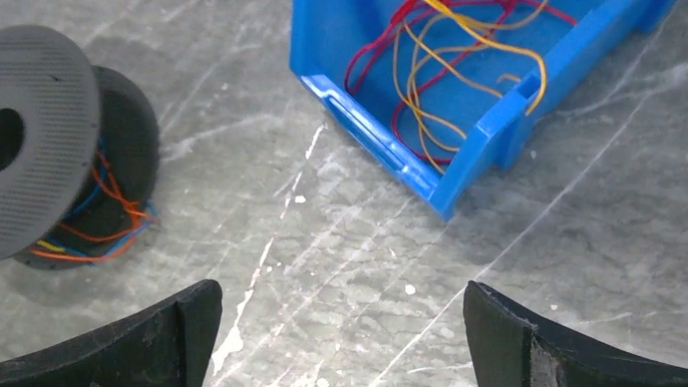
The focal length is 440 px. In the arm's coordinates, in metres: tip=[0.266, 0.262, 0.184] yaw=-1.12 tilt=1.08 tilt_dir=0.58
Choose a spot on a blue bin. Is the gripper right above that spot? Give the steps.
Blue bin: at (336, 25)
Going straight down, the gripper lands at: (408, 308)
Offset right in the image ≈ -0.034 m
Offset up in the image ≈ 0.185 m
Image right, in the arm's axes = (cos(yaw), sin(yaw)) = (cos(-1.12), sin(-1.12)) = (0.436, -0.900)
Image up, in the arm's axes = (-sin(yaw), cos(yaw)) = (0.900, 0.436)
Move = offset right × image right + offset up × image up = -0.034 × (0.436, -0.900) + 0.185 × (0.900, 0.436) = (0.152, 0.111) m
Goal = tip + move = (0.266, 0.262) + (0.152, 0.111) = (0.418, 0.373) m
Distance to move = √(0.152² + 0.111²) = 0.188 m
Lined up (within 0.02 m)? 0.188 ≥ 0.02, so no
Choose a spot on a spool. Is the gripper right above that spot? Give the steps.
Spool: at (38, 117)
Going straight down, the gripper lands at: (408, 308)
Offset right in the image ≈ -0.277 m
Offset up in the image ≈ 0.147 m
Image right, in the arm's axes = (cos(yaw), sin(yaw)) = (cos(-1.12), sin(-1.12)) = (0.436, -0.900)
Image up, in the arm's axes = (-sin(yaw), cos(yaw)) = (0.900, 0.436)
Move = offset right × image right + offset up × image up = -0.277 × (0.436, -0.900) + 0.147 × (0.900, 0.436) = (0.012, 0.313) m
Goal = tip + move = (0.266, 0.262) + (0.012, 0.313) = (0.278, 0.575) m
Distance to move = √(0.012² + 0.313²) = 0.313 m
Lined up (within 0.02 m)? 0.313 ≥ 0.02, so no
